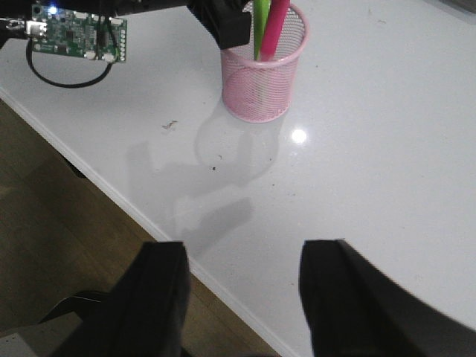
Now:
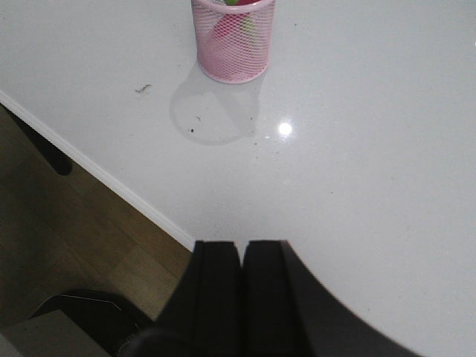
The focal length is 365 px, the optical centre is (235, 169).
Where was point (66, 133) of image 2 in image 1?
[97, 165]
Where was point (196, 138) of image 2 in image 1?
[217, 176]
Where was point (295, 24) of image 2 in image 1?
[317, 66]
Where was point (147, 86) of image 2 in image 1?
[173, 122]
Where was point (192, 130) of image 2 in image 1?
[213, 168]
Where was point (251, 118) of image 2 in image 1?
[270, 158]
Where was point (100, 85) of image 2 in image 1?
[129, 119]
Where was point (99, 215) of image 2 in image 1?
[114, 219]
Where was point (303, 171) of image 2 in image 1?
[318, 214]
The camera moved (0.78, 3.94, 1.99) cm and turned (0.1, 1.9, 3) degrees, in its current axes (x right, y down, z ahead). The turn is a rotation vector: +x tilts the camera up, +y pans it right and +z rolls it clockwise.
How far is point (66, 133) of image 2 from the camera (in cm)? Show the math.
Match in image 1: (97, 165)
Lens distortion: small
With the camera's turn undone = (97, 165) rotated by (-0.1, -1.9, -3) degrees = (83, 173)
Disparity in y = 173 - 133 = 40 px
Pixels from centre = 173 - 169 = 4 px
Depth = (focal length · move down - pixels from centre · move ahead) / disparity = (365 · 3.94 - 4 · 1.99) / 40 = (1438.1 - 7.96) / 40 = 1430.14 / 40 = 35.8 cm
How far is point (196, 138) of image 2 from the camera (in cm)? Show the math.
Match in image 1: (217, 176)
Lens distortion: small
With the camera's turn undone = (217, 176) rotated by (-0.1, -1.9, -3) degrees = (205, 178)
Disparity in y = 178 - 138 = 40 px
Pixels from centre = 178 - 169 = 9 px
Depth = (focal length · move down - pixels from centre · move ahead) / disparity = (365 · 3.94 - 9 · 1.99) / 40 = (1438.1 - 17.91) / 40 = 1420.19 / 40 = 35.5 cm
